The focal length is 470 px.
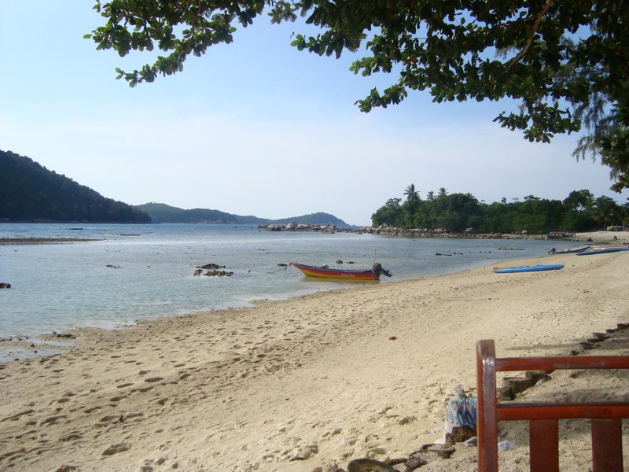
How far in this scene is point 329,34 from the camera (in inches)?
230

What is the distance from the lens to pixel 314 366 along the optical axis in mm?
7688

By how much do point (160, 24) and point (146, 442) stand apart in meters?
4.86

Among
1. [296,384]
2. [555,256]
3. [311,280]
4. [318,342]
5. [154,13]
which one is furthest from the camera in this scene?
[555,256]

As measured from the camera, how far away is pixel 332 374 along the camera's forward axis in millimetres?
7160

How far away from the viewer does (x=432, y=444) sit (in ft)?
13.1

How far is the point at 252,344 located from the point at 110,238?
7331 centimetres

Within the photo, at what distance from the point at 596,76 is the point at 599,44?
2.12 m

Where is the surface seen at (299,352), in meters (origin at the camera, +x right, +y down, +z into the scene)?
(-0.27, 2.16, 8.68)

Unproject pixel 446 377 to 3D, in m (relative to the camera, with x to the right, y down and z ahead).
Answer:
(1.75, 1.87, 6.21)

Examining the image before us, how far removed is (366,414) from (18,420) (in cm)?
450

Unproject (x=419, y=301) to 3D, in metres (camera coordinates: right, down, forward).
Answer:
(3.30, 2.06, 14.72)

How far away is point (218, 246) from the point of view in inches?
2405

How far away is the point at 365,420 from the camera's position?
5.01 m

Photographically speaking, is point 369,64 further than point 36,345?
No

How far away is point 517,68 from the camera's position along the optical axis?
5.82m

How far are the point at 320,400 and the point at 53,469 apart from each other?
9.81 ft

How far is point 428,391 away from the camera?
5.70 metres

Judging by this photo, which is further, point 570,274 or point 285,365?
point 570,274

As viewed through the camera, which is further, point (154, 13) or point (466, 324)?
point (466, 324)

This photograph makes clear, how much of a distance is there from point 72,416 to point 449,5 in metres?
6.74

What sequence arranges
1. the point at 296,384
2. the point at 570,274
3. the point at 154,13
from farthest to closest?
1. the point at 570,274
2. the point at 296,384
3. the point at 154,13

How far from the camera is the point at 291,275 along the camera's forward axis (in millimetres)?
27469
